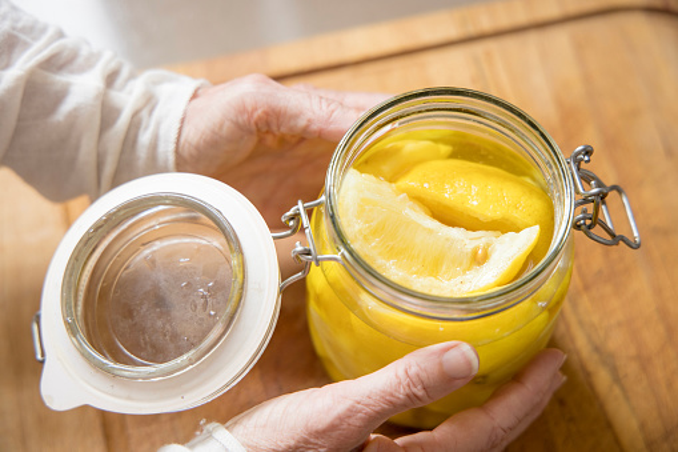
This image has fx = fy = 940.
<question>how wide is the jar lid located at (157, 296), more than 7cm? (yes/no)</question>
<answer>yes</answer>
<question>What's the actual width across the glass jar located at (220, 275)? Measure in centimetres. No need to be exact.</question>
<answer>I'd put it at 11cm.</answer>
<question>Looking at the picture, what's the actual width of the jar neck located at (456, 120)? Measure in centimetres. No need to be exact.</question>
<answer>I'd put it at 10cm.</answer>
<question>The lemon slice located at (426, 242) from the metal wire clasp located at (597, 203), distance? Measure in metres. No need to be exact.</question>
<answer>Best guess: 0.08m.</answer>
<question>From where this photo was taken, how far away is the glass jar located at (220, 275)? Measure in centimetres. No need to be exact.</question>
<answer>That's 38cm.</answer>
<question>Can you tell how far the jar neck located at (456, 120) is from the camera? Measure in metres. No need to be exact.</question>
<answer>Looks like 0.40m.</answer>
